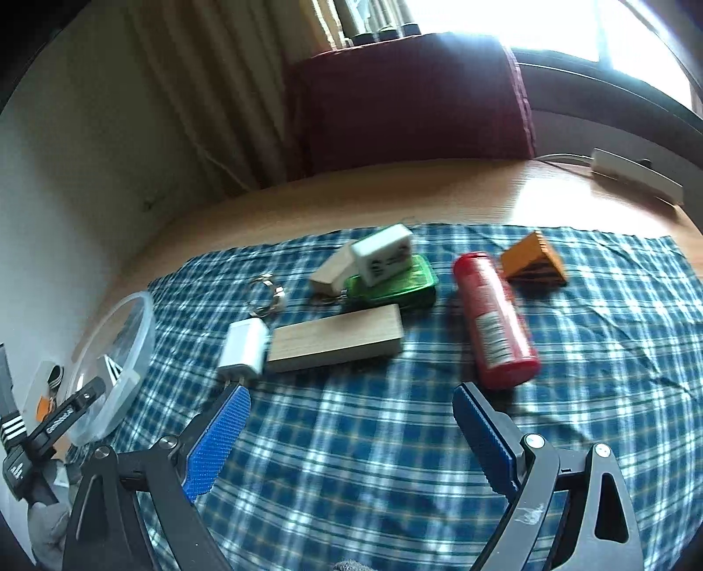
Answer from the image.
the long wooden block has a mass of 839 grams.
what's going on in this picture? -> a gripper with blue pads is held over a table with a plaid cloth, where wooden blocks, a red cylinder, a metal ring and a few other small items are laid out near a clear plastic container.
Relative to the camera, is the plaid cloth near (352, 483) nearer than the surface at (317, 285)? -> yes
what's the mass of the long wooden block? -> the long wooden block has a mass of 839 grams.
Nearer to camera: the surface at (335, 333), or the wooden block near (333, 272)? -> surface at (335, 333)
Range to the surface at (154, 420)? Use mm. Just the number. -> 190
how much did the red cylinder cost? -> can't tell from the photo
